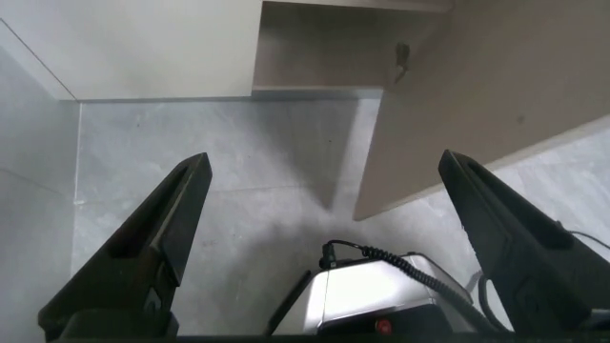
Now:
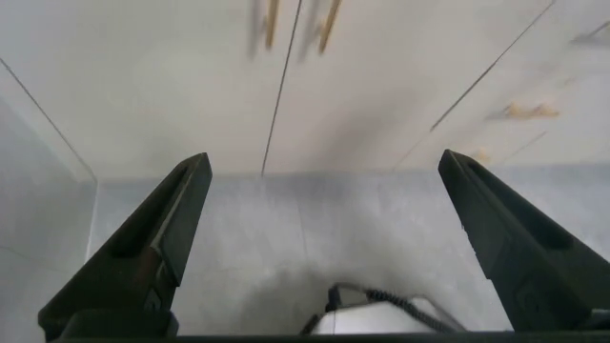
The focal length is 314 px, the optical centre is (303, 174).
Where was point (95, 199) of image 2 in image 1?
[77, 119]
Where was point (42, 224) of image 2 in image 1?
[16, 139]
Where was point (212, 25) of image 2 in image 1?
out of view
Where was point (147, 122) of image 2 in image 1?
[114, 26]
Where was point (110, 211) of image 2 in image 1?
[93, 131]
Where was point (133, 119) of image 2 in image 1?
[98, 22]
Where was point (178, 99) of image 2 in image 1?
out of view
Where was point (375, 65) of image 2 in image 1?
out of view
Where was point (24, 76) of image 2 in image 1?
out of view
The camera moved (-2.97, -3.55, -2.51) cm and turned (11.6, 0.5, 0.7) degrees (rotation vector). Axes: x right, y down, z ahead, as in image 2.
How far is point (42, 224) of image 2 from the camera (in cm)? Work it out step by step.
Same point in image 1: (16, 139)
Lens distortion: small
Without the rotation = (16, 139) rotated by (-11.6, -0.5, -0.7) degrees = (11, 206)
Parallax in x = 11 - 42 = -31 px
Pixels from centre = 11 - 303 = -292 px
Depth = (focal length * move right - pixels from centre * move ahead) / parallax = (314 * (-2.97) - (-292) * (-2.51)) / (-31) = (-932.58 - 732.92) / (-31) = -1665.5 / (-31) = 53.7 cm
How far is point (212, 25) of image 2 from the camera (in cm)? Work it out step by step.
Same point in image 1: out of view, so can't triangulate
Depth by eye ~ 40.6 cm
